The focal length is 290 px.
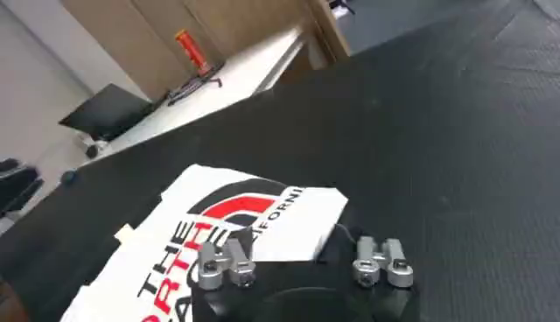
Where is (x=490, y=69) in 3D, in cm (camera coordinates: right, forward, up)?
(20.0, 27.1, 9.1)

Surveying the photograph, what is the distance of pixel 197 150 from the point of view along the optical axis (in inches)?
22.81

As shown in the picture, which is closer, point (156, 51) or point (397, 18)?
point (156, 51)

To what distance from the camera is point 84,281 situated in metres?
0.42

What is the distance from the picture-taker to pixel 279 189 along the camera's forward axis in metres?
0.30

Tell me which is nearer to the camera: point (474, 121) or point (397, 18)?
point (474, 121)

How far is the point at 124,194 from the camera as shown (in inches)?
24.85

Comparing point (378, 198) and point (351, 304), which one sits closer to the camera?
point (351, 304)

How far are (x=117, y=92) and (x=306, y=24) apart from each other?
93.1 cm

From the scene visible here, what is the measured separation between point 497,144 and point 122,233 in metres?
0.52

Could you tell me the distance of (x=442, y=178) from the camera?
8.36 inches

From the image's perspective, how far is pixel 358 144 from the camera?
302 millimetres

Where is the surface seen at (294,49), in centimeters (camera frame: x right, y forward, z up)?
(4.1, 95.3, 38.6)

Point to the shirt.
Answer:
[220,219]

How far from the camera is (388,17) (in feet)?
9.95

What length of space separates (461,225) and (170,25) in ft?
5.72

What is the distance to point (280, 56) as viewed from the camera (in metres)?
0.88

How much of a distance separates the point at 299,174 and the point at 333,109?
0.399ft
